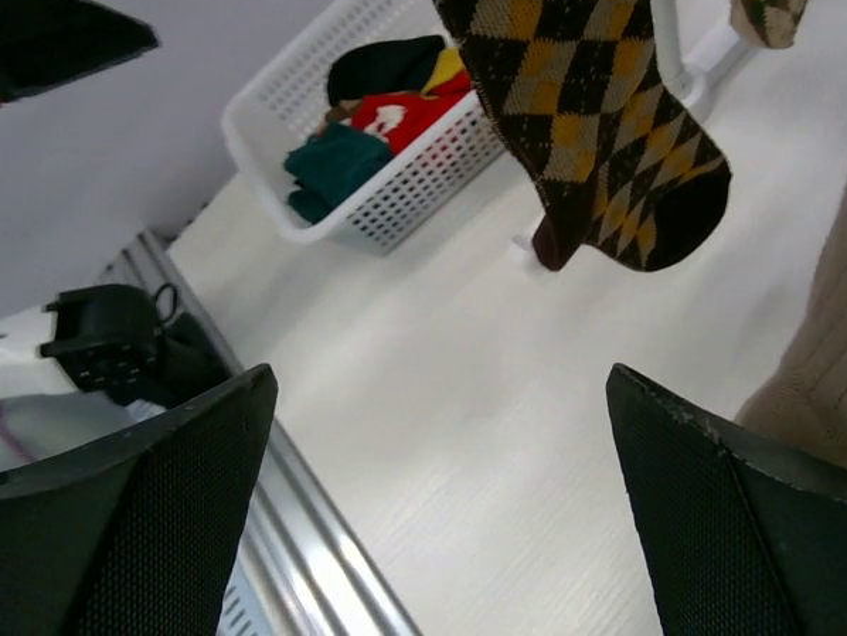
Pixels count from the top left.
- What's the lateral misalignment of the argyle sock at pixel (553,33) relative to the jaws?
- 3.5 cm right
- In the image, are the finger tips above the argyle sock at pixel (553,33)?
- no
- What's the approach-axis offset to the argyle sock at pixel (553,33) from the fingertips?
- 9.3 cm
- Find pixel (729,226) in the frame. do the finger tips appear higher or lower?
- lower
